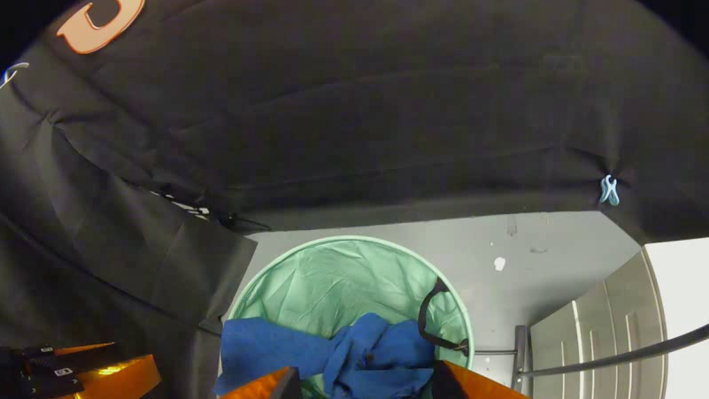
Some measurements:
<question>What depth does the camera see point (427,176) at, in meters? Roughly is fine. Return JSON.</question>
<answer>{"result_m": 0.84}</answer>
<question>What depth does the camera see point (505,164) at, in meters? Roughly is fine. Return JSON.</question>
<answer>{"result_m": 0.77}</answer>
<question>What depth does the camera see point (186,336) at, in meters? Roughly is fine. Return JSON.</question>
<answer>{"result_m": 0.84}</answer>
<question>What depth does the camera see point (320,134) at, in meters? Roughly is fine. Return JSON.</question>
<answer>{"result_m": 0.72}</answer>
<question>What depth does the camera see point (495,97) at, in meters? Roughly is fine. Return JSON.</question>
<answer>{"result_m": 0.58}</answer>
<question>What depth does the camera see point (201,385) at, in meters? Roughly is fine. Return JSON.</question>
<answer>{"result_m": 0.80}</answer>
